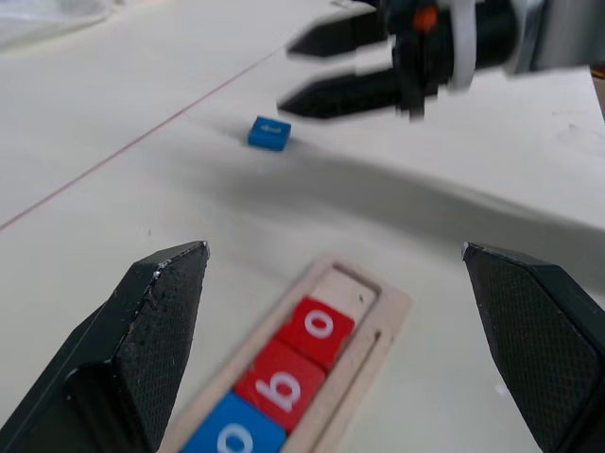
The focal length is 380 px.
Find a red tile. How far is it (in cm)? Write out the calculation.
Pixel: (280, 384)
Edge pixels: (253, 363), (309, 403)
Size in pixels = sqrt((309 - 253)^2 + (403 - 363)^2) = 69 px
True size ≈ 3.1 cm
Depth = focal length * true size / size in pixels = 380 * 3.1 / 69 = 17.1 cm
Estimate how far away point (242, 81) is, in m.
0.357
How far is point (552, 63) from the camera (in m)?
0.195
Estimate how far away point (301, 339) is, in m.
0.182
